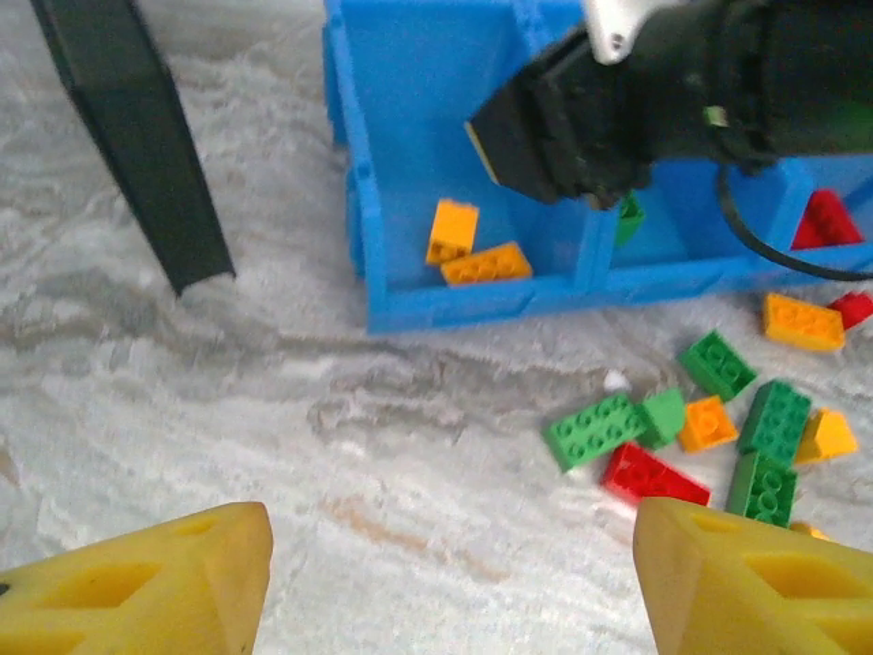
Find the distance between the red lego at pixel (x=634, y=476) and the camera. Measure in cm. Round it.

36 cm

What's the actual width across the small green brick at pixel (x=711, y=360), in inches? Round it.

2 in

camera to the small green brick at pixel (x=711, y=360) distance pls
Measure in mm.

401 mm

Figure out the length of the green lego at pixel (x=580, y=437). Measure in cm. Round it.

7 cm

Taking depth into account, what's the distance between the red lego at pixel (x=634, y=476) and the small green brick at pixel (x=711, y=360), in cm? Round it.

11 cm

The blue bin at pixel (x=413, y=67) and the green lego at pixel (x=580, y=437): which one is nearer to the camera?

the green lego

